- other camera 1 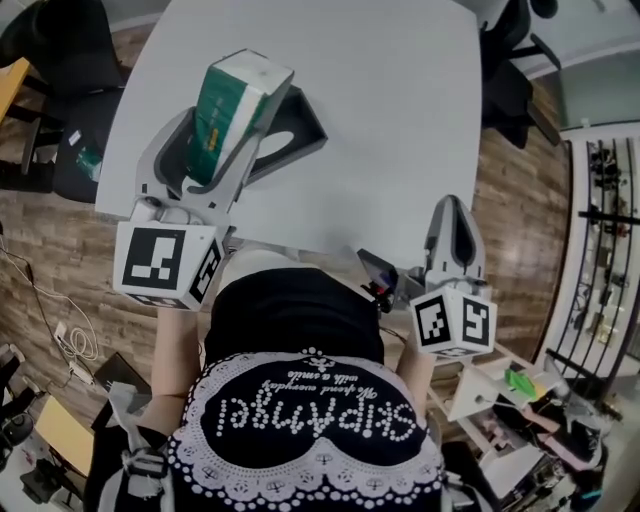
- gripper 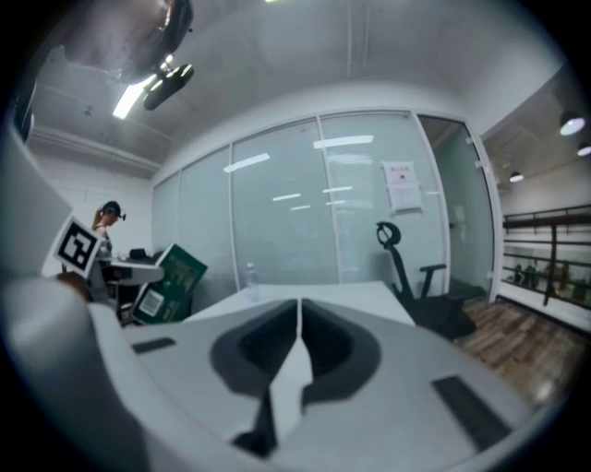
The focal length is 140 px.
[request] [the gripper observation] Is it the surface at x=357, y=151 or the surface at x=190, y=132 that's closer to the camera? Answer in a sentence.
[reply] It looks like the surface at x=357, y=151 is nearer.
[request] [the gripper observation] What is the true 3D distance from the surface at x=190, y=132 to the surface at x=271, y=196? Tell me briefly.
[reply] Roughly 2.28m.
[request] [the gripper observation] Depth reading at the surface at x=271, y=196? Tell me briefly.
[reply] 1.36m, roughly.
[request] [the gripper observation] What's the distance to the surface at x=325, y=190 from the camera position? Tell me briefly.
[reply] Around 1.23m.
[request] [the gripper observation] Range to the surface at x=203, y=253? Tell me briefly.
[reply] Around 1.59m.
